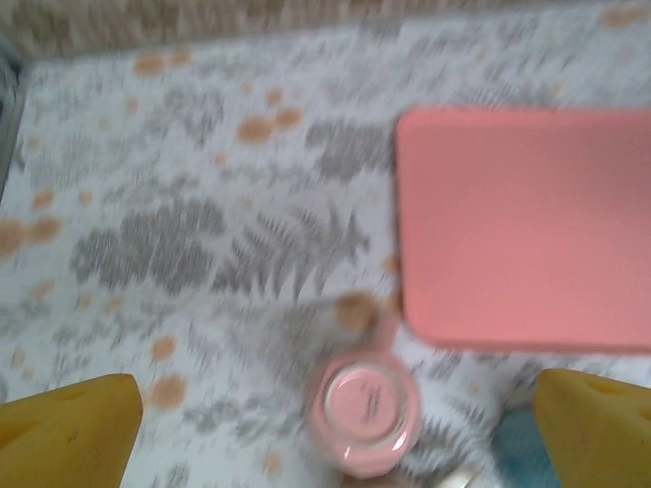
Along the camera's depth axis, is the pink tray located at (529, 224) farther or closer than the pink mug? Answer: Farther.
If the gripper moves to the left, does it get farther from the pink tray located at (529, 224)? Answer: Yes.
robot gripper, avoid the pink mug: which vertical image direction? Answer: Up.
